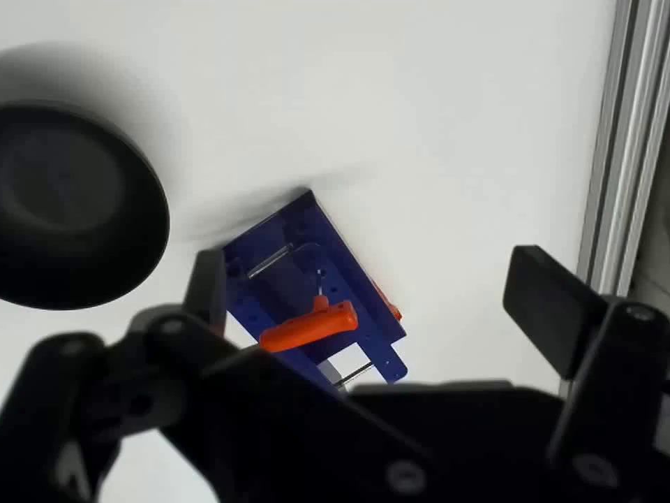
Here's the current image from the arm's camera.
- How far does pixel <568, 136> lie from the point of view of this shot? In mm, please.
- ~569 mm
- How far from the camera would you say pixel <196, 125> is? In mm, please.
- ~464 mm
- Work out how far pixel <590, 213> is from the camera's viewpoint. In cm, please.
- ~64.9 cm
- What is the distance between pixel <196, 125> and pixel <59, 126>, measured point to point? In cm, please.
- ~11.7 cm
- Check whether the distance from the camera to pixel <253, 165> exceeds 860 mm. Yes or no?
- No
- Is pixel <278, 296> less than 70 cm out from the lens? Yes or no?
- Yes
